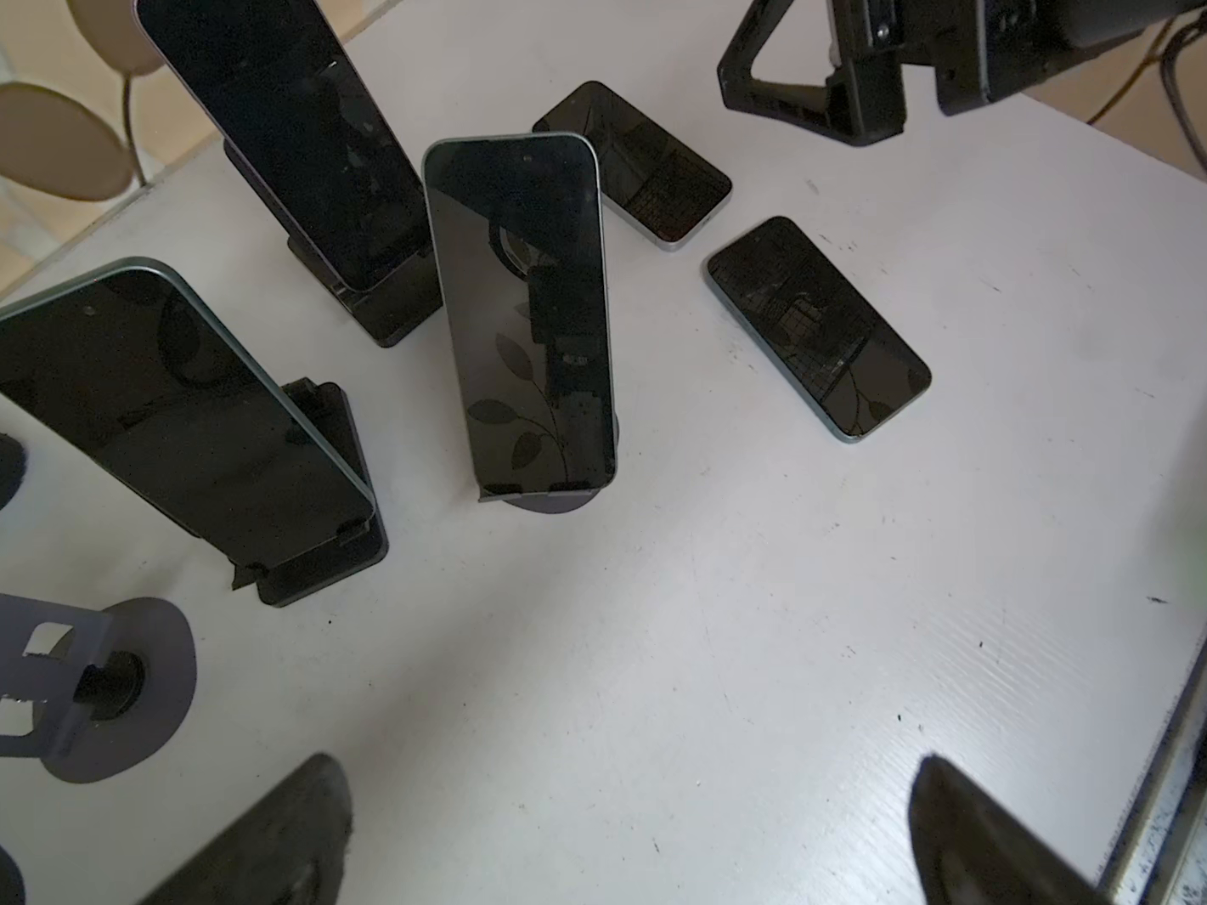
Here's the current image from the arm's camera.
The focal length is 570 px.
more distant: the table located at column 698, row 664 or the phone ... the table
the phone width, estimated ... 71 mm
approx. length of the phone ... 181 mm
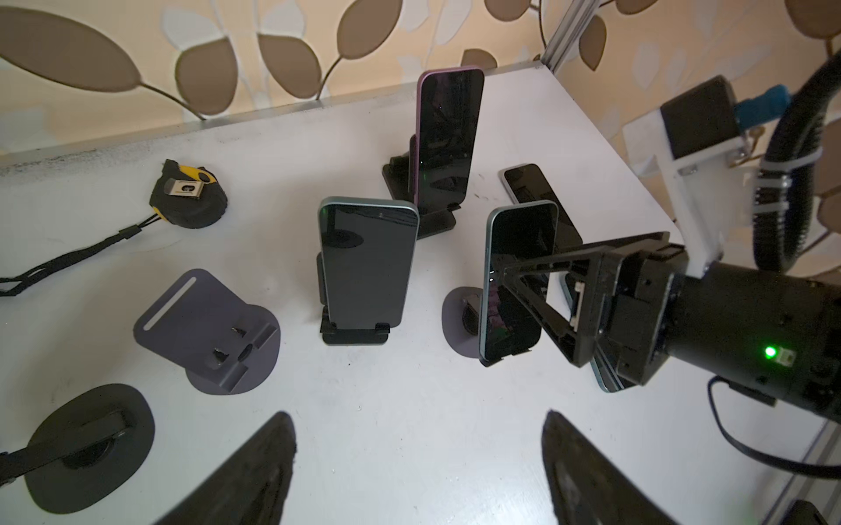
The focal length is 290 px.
more distant: the tape measure or the black round stand ... the tape measure
approx. length of the purple phone ... 143 mm
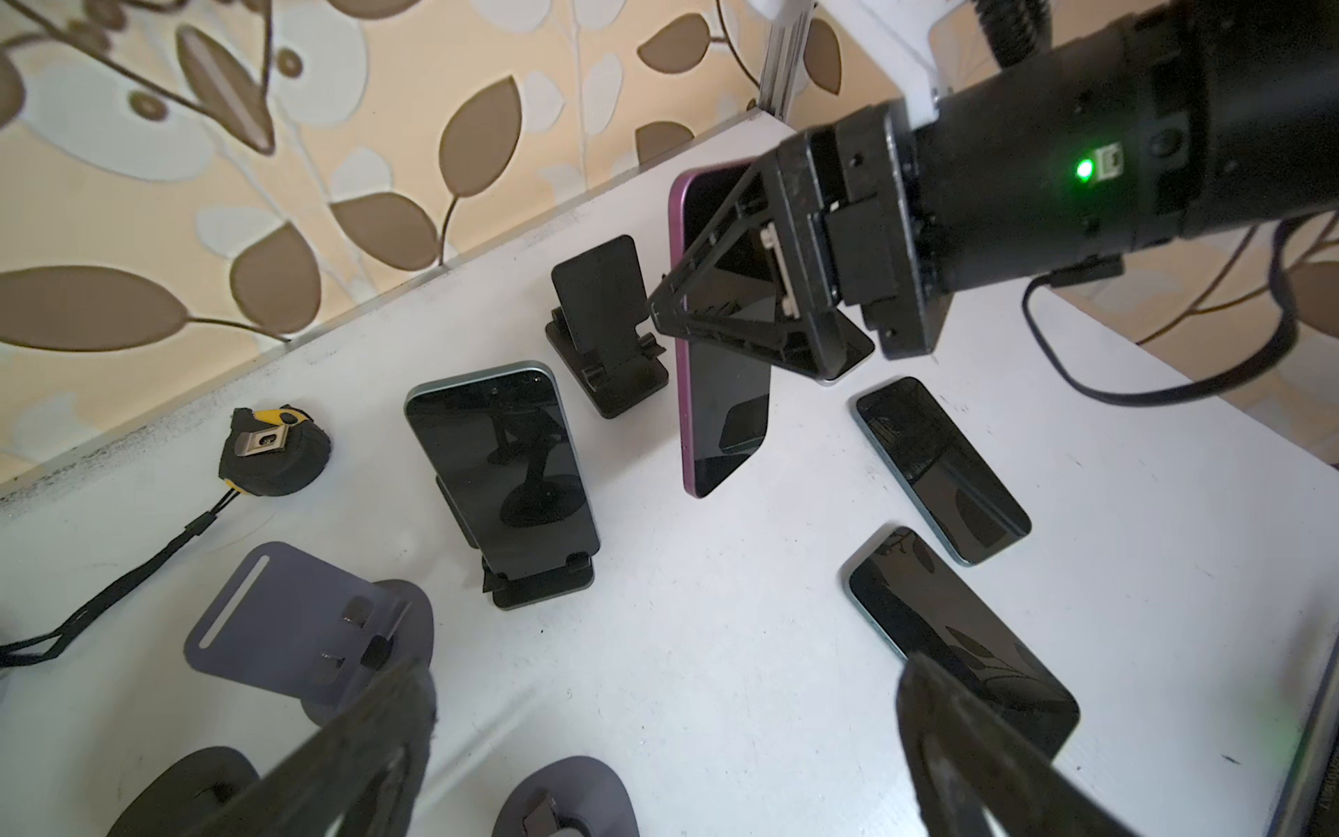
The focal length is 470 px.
more distant: the empty black phone stand or the purple phone located at column 724, row 405 ... the empty black phone stand
